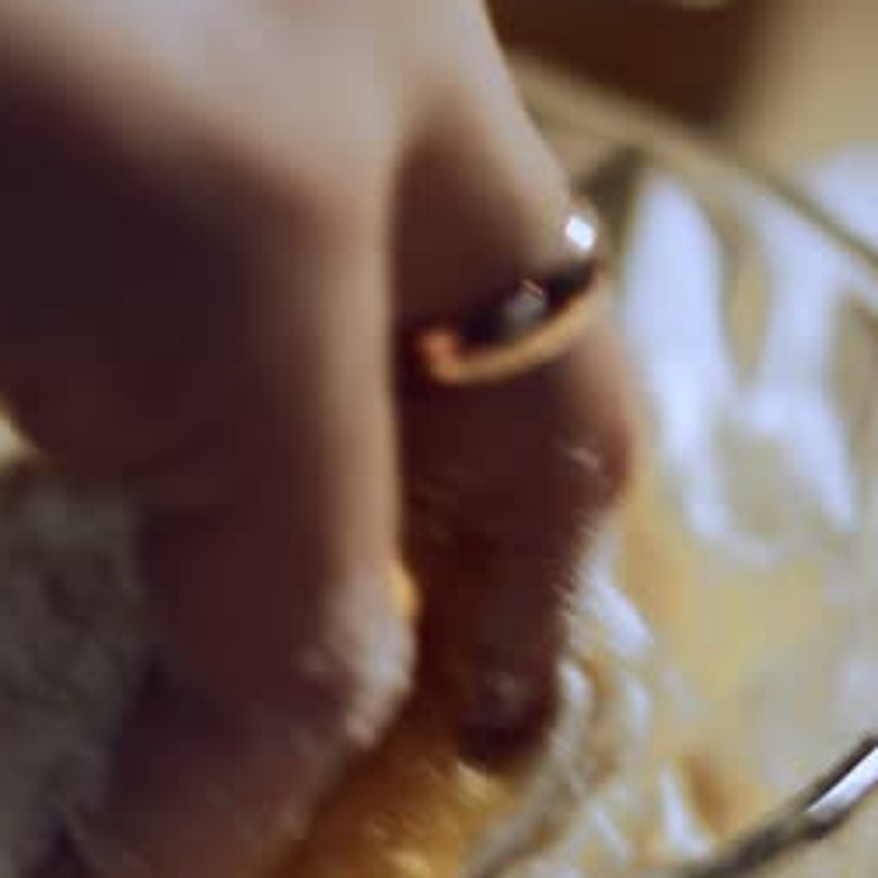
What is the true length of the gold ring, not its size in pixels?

2.0cm end to end.

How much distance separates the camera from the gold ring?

That's 28.2cm.

